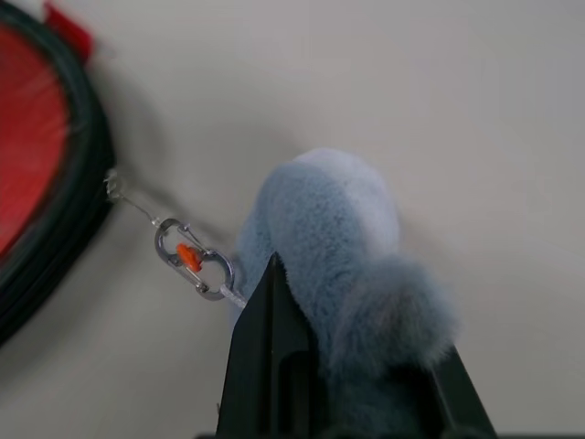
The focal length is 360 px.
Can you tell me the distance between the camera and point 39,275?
12.1 centimetres

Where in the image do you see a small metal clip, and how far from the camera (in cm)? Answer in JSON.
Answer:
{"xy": [190, 260], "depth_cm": 12.7}

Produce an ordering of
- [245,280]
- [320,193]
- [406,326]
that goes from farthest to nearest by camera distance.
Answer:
[245,280], [320,193], [406,326]

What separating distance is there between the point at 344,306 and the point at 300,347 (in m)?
0.010

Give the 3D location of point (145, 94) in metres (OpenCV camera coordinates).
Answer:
(-0.062, -0.054, 0.155)

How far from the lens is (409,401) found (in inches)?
2.35

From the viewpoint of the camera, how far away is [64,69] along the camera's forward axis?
13.5cm

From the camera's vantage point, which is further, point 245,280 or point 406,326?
point 245,280

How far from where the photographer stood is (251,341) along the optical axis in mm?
64

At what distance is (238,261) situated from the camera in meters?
0.110

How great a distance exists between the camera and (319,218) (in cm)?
7.5

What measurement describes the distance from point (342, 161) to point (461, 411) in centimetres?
6.4

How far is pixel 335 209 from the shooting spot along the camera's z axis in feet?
0.243

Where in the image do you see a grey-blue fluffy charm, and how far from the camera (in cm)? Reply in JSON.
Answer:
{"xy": [338, 246], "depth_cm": 6.9}

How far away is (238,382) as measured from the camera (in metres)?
0.060

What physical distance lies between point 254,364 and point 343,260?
2.4cm

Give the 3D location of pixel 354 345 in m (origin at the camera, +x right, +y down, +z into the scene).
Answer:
(0.011, 0.021, 0.060)

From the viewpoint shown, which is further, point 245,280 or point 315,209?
point 245,280
